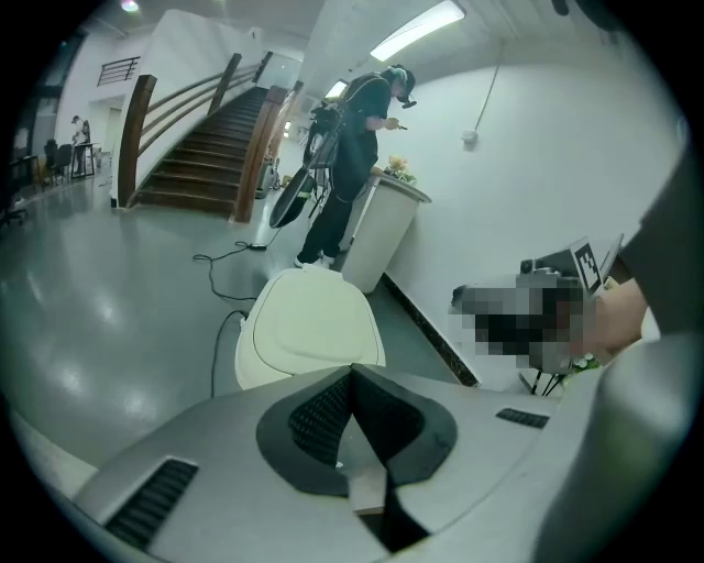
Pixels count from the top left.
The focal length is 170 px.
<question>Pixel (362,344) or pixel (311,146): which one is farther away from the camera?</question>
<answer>pixel (311,146)</answer>
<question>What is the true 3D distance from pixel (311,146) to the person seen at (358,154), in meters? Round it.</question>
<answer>0.28 metres</answer>
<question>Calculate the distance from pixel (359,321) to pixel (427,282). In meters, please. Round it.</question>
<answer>0.97 metres</answer>
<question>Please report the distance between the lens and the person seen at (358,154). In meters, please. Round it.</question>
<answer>0.77 metres</answer>
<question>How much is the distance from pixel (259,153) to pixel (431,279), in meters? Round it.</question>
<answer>1.77 metres</answer>
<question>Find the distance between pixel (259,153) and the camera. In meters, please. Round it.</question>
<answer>1.14 metres</answer>
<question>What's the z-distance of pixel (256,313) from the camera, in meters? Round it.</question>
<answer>0.22 metres</answer>
